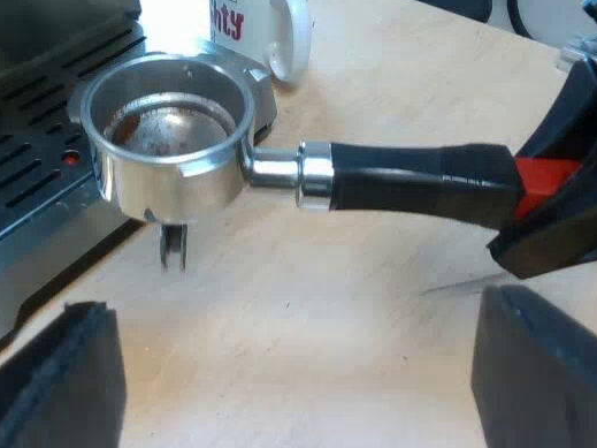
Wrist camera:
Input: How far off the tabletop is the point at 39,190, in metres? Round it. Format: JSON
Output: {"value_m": 0.06}
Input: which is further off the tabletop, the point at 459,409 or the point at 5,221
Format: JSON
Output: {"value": "point at 5,221"}
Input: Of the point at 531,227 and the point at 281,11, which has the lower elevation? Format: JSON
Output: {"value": "point at 281,11"}
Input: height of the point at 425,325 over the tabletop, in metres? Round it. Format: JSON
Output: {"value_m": 0.00}
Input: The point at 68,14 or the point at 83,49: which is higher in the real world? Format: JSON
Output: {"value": "point at 68,14"}
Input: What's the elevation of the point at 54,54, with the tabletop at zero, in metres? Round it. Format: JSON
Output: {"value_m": 0.06}
